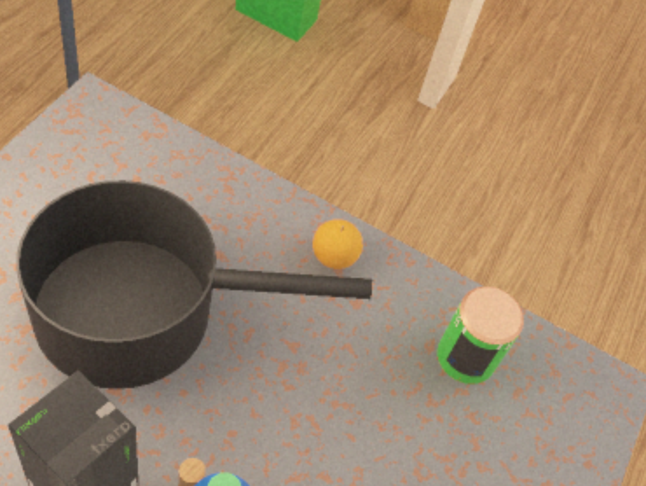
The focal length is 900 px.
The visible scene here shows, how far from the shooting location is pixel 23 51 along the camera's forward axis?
2181 mm

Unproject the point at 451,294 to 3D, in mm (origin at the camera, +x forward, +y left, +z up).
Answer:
(1127, -162, -65)

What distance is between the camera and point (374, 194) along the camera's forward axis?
209.8 cm

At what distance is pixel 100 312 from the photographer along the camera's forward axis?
3.410 ft

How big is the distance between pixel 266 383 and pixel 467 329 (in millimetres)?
235

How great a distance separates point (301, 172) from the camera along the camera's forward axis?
6.899ft

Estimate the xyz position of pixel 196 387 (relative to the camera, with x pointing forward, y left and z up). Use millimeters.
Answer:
(1009, 140, -160)

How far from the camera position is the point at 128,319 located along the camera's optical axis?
3.410 ft

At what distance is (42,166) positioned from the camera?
1.15m

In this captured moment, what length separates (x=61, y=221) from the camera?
3.327 feet

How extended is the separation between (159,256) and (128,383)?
0.566ft

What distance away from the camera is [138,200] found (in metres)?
1.03
